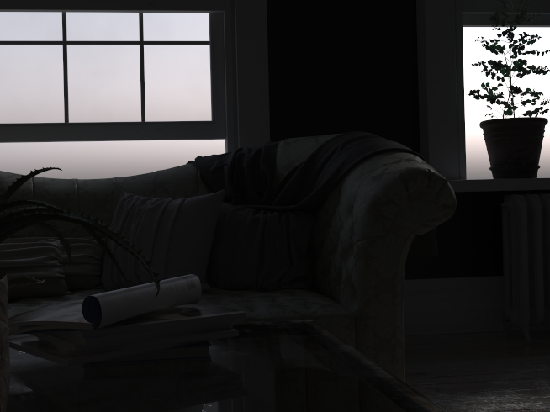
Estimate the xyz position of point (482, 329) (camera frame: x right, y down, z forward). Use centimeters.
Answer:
(124, 74, 457)

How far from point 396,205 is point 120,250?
1238 mm

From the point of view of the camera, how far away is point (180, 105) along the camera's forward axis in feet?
13.8

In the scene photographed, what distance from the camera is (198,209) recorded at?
10.6 ft

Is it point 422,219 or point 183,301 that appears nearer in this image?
point 183,301

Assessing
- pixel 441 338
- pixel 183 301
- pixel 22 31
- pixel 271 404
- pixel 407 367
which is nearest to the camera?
pixel 271 404

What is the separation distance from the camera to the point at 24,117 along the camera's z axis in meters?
4.06

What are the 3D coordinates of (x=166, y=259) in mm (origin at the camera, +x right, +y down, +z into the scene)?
(-459, 226, 3145)

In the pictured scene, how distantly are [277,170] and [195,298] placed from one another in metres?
2.11

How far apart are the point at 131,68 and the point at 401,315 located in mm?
2234

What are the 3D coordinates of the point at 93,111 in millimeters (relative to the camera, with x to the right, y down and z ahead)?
(-1020, -533, 4132)

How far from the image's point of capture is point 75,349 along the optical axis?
3.95 feet

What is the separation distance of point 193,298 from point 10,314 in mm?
1472

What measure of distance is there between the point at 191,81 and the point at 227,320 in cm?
302

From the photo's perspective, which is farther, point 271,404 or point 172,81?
point 172,81

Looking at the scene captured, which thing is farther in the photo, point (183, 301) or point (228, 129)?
point (228, 129)

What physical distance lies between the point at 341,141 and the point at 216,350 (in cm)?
203

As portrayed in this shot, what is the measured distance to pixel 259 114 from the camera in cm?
420

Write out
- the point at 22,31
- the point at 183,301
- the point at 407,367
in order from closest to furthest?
the point at 183,301, the point at 407,367, the point at 22,31

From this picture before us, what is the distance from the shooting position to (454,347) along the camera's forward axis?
4135mm

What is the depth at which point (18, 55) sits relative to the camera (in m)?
4.05

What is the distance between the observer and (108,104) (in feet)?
13.6

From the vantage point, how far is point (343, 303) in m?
2.87
